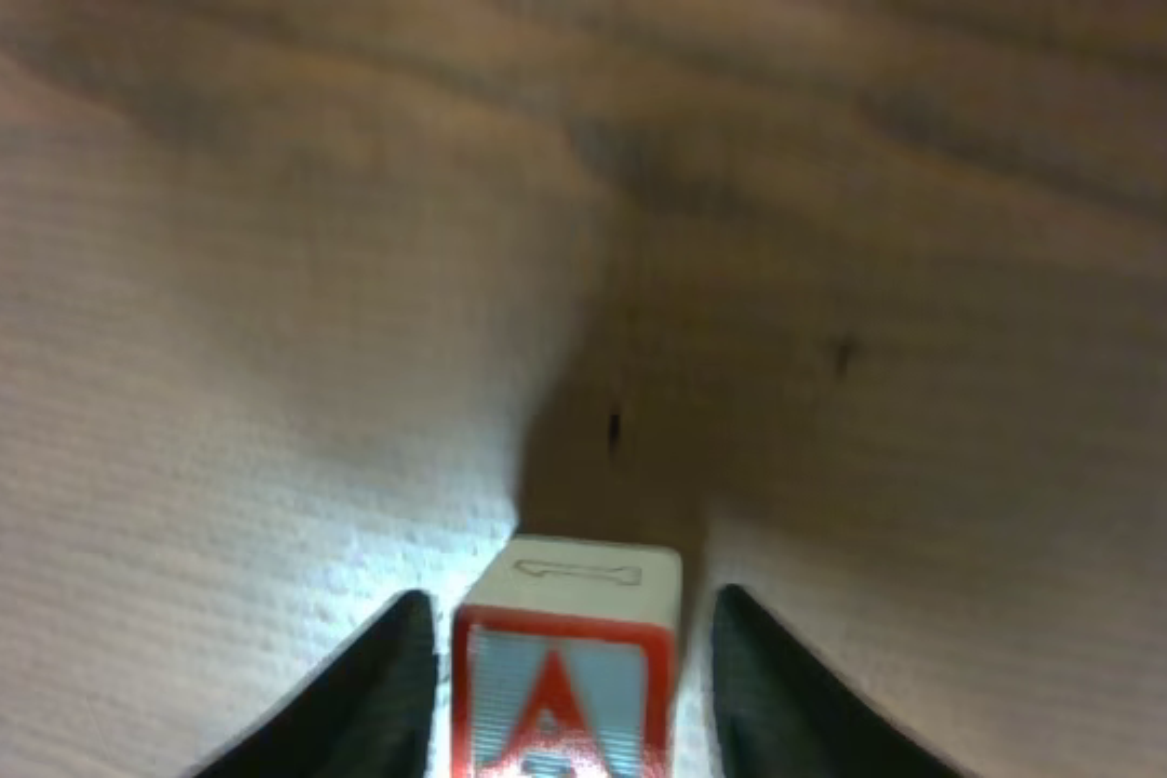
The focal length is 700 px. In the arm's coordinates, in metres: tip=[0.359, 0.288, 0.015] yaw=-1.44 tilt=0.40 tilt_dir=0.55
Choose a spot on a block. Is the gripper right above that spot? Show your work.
Block: pixel (562, 655)
Where the gripper would land: (562, 643)
Offset right in the image ~ 0.003 m
Offset up in the image ~ 0.005 m
Image right, in the arm's axes = (cos(yaw), sin(yaw)) = (cos(-1.44), sin(-1.44)) = (0.130, -0.991)
Image up, in the arm's axes = (-sin(yaw), cos(yaw)) = (0.991, 0.130)
Move = offset right * image right + offset up * image up = 0.003 * (0.130, -0.991) + 0.005 * (0.991, 0.130) = (0.005, -0.002) m
Target = tip + move = (0.359, 0.288) + (0.005, -0.002) = (0.364, 0.286) m
Length of the move = sqrt(0.005**2 + (-0.002)**2) = 0.005 m
Lined up (within 0.02 m)? 0.005 < 0.02, so yes
